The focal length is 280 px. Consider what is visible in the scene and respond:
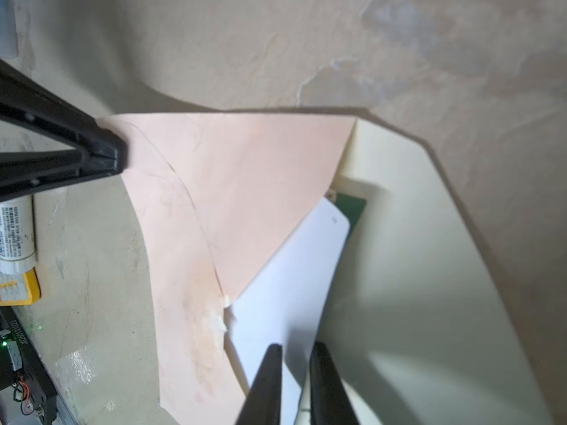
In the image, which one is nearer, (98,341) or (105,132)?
(105,132)

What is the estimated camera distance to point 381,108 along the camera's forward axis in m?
0.072

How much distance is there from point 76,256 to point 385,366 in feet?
0.764

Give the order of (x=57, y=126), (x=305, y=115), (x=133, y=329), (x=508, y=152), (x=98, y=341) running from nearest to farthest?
(x=508, y=152) → (x=305, y=115) → (x=57, y=126) → (x=133, y=329) → (x=98, y=341)

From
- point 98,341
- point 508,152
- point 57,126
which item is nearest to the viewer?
point 508,152

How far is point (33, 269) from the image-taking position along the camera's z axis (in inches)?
11.88

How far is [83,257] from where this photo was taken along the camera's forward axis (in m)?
0.216

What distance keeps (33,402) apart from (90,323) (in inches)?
10.14

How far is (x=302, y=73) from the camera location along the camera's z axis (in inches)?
3.27

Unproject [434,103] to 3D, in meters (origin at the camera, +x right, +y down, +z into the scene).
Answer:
(0.036, -0.024, 0.065)

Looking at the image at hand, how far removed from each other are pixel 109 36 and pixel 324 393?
168 millimetres

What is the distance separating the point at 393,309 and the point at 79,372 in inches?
12.33

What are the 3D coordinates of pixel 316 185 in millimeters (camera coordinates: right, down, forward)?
(10, -8, 85)

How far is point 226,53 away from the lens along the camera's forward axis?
9.8cm

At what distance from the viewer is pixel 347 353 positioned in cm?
9.5

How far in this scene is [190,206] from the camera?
121 millimetres

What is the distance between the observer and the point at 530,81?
5.4 centimetres

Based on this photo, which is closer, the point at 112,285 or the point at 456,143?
the point at 456,143

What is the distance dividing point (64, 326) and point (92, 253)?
12.3 cm

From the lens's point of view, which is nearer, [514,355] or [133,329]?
[514,355]

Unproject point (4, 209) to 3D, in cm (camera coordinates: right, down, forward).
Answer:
(-22.9, -0.3, 24.6)

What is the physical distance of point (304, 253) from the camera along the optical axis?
92 mm

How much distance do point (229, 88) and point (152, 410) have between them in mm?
200
